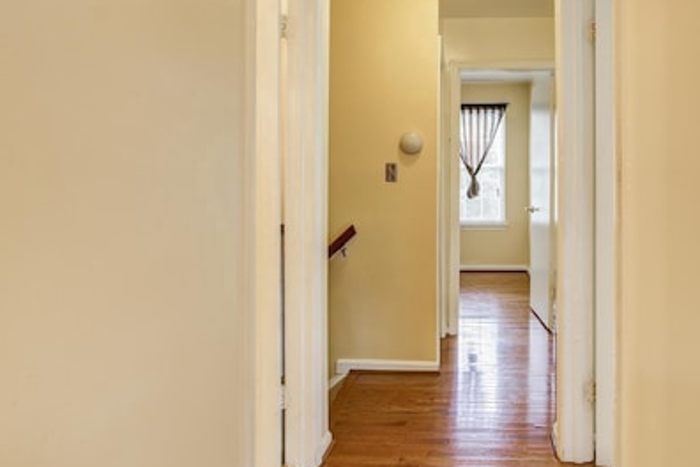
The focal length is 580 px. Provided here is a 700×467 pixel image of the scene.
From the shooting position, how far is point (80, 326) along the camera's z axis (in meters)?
0.96

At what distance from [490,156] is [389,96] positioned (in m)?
4.76

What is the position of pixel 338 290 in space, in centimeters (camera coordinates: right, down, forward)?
(-6, 36, 387)

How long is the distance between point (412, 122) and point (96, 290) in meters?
2.87

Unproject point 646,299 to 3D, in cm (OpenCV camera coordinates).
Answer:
(69, 16, 131)

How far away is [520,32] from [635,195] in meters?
3.32

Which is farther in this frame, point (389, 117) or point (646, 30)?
point (389, 117)

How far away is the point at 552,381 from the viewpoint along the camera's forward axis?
3494mm

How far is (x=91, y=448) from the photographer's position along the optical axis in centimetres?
101

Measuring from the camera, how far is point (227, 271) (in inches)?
59.7

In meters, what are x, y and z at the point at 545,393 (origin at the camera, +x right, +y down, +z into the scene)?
(1.13, 0.91, 3.31)

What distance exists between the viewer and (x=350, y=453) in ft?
8.89

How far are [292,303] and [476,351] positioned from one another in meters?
2.12

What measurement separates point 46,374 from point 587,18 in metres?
2.34

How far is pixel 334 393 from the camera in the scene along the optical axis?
3.52 m

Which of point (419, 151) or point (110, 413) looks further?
point (419, 151)

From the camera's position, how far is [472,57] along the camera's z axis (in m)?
4.37

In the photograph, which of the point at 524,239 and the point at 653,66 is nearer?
the point at 653,66

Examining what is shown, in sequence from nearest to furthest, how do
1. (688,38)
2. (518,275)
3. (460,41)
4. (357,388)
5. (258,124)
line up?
(688,38) → (258,124) → (357,388) → (460,41) → (518,275)

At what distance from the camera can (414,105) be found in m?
3.62

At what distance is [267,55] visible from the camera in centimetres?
241

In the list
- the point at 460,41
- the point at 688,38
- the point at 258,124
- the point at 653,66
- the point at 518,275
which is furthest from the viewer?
the point at 518,275

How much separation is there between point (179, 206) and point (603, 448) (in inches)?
82.7
